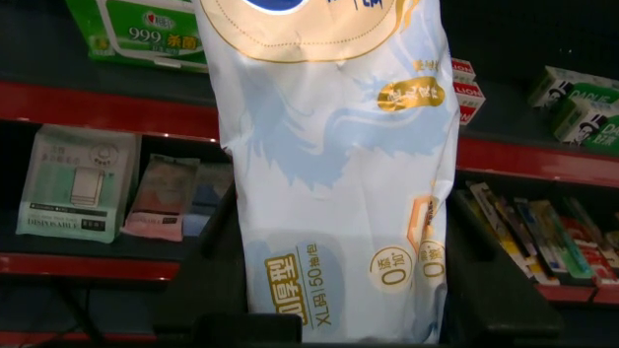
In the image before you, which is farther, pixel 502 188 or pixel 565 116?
pixel 502 188

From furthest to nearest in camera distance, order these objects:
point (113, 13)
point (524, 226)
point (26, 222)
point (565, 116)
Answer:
point (524, 226)
point (26, 222)
point (565, 116)
point (113, 13)

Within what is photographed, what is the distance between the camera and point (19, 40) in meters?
0.368

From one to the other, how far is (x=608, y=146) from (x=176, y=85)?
0.545 meters

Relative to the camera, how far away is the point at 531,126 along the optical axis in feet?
1.435

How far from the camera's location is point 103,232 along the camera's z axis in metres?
0.642

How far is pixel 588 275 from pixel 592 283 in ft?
0.060

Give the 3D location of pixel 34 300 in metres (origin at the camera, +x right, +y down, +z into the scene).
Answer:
(-0.754, 0.345, 0.878)

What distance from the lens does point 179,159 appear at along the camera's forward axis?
0.777 metres

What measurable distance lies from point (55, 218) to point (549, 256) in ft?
3.647

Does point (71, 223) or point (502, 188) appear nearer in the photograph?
point (71, 223)

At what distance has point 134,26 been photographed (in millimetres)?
330

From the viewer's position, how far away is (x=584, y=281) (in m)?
0.780

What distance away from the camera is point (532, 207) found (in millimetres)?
905

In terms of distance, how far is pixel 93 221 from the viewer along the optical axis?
2.094 feet

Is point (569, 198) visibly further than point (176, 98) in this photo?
Yes

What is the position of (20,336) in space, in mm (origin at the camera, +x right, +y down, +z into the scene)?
(-746, 420, 831)

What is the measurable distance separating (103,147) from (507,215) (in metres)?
0.967

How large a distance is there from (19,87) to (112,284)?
787 mm

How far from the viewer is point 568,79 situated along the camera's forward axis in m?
0.452

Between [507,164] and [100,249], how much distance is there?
0.727 m

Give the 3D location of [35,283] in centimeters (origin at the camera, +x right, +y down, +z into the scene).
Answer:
(-76.7, 30.6, 89.8)

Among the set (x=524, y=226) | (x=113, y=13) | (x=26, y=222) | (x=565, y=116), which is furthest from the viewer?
(x=524, y=226)
